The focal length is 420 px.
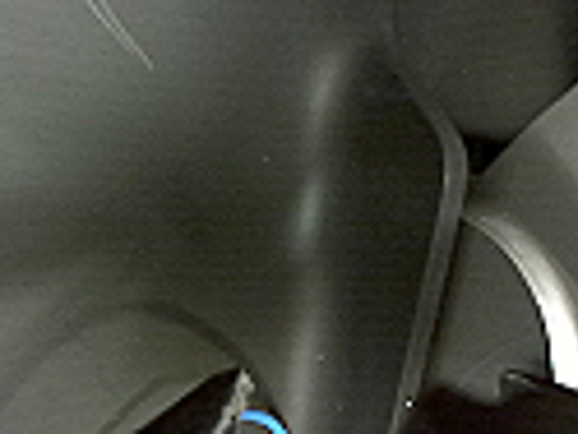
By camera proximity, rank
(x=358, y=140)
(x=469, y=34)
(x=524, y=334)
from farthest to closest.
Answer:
(x=469, y=34) > (x=358, y=140) > (x=524, y=334)

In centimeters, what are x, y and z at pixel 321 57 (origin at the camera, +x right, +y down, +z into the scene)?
(1.2, -6.1, 16.0)

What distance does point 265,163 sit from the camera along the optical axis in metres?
0.158

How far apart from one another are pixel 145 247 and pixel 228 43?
7.7cm

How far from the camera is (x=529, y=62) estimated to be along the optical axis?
247 millimetres

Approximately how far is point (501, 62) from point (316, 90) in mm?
143

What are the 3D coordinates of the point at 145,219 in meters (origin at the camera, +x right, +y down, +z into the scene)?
(-0.049, 0.001, 0.143)

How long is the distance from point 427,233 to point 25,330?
136 mm

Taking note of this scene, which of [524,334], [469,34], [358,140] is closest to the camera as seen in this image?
[524,334]

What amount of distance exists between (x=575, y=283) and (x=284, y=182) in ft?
0.336

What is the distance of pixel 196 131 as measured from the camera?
146 millimetres

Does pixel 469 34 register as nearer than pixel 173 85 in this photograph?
No

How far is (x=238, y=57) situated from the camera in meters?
0.148

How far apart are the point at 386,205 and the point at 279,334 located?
6.9 cm

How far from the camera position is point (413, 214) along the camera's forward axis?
14.6 cm

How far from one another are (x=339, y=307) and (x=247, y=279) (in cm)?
3.9

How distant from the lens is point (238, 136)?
6.00 inches

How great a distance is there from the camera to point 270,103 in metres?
0.155

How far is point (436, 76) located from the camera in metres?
0.221

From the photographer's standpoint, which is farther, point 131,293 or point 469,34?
point 469,34

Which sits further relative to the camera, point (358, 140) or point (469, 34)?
point (469, 34)

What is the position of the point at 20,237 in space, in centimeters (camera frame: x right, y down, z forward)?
(-8.2, 0.6, 12.8)

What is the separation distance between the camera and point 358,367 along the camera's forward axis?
167 millimetres
